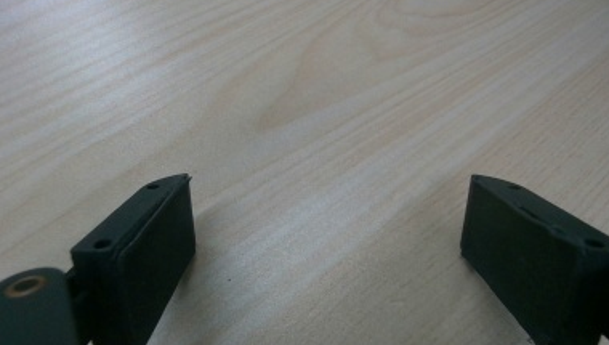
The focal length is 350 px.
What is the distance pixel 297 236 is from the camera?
108 millimetres

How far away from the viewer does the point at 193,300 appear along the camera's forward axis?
0.099 metres

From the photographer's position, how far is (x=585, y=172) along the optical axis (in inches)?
4.77

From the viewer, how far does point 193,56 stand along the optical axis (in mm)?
143

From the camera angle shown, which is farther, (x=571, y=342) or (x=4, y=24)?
(x=4, y=24)

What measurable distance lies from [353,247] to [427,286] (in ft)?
0.078

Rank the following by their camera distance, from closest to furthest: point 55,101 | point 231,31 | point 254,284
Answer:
point 254,284 → point 55,101 → point 231,31

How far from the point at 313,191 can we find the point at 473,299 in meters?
0.057

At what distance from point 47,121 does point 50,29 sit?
5.1cm

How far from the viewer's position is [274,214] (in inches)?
4.39

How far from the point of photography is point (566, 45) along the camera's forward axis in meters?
0.152

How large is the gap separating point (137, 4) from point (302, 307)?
15.1 cm

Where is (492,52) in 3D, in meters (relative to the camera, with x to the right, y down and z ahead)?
(0.081, -0.052, 0.149)

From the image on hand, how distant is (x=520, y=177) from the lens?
0.120m

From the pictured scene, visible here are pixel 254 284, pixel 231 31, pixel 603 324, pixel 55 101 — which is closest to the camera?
pixel 603 324

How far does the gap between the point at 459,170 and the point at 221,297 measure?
0.289 ft

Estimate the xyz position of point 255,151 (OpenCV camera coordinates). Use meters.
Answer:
(-0.017, -0.007, 0.122)

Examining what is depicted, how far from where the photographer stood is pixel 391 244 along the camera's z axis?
10.8cm

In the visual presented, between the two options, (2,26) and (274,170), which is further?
(2,26)

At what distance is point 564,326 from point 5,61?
0.198 meters

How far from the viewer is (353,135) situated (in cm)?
12.7

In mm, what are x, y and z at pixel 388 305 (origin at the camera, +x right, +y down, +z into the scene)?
(24, 38, 99)

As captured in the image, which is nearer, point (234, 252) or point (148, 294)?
point (148, 294)
